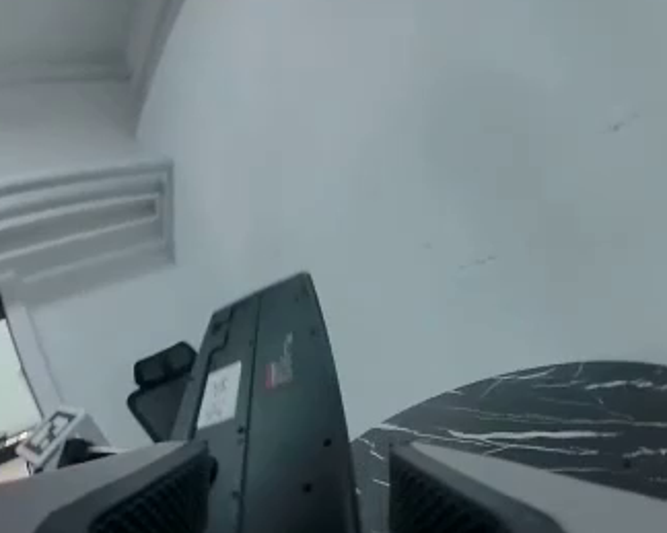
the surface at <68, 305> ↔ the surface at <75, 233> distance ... 43.6 centimeters
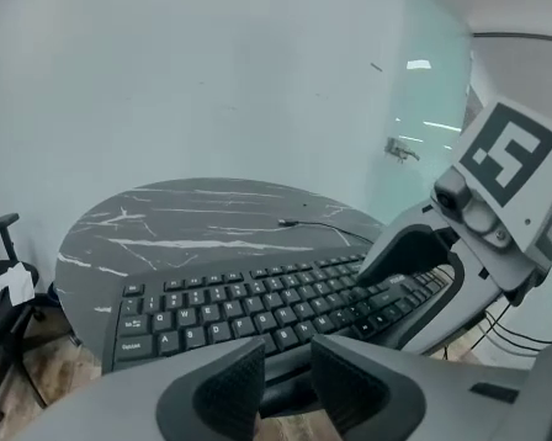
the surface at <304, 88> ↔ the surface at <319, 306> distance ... 88.3 centimeters
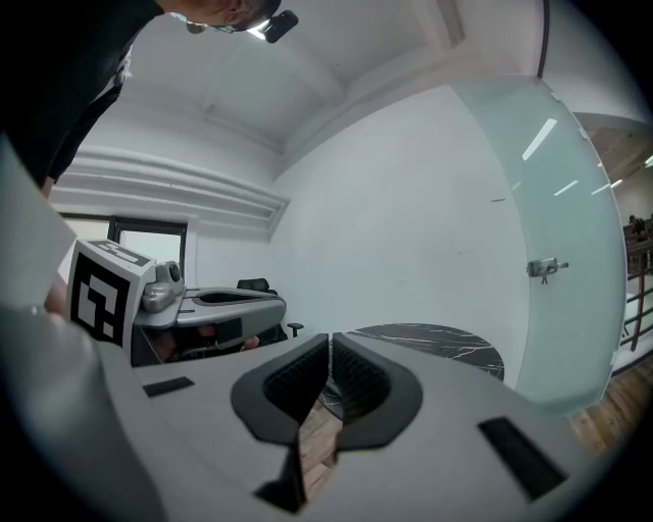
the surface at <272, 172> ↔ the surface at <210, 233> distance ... 127.7 centimeters
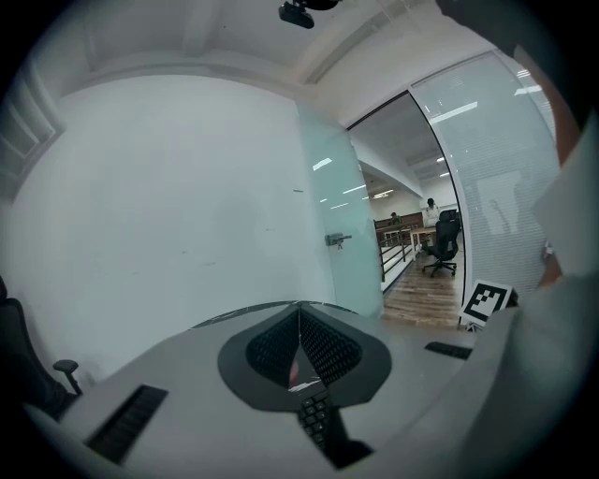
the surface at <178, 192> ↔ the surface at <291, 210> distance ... 70.9 centimeters
